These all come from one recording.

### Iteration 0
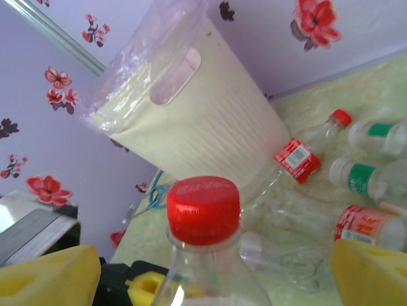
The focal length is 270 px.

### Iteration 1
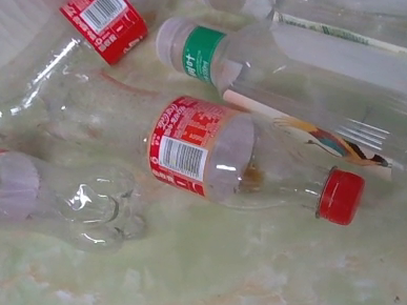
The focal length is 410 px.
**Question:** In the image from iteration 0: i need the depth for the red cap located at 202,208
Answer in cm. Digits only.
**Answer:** 9.6

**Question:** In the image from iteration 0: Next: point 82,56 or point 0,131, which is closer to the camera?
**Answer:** point 0,131

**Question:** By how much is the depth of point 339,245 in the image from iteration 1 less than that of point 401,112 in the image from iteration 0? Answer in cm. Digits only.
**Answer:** 12.8

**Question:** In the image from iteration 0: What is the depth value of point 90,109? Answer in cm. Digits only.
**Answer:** 35.8

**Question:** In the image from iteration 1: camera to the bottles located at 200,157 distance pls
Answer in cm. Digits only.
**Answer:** 24.4

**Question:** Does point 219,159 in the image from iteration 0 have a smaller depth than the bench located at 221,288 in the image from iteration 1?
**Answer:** no

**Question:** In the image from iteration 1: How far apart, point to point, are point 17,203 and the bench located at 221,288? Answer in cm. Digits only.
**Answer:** 16.0

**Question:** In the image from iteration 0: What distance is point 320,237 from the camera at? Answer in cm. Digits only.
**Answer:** 32.1

